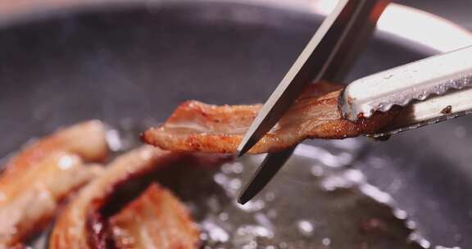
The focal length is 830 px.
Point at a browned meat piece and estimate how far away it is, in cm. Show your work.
Location: (240, 117)
Edge pixels: (142, 137), (395, 112)
Span in the image = √((395 − 142)² + (137 − 112)²) = 254 px
True span ≈ 12.0 cm
Distance from the camera = focal length × true span / span in the image = 830 × 12.0 / 254 = 39.2 cm
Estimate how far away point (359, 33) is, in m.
0.424
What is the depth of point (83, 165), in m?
0.518
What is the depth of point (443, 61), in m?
0.341
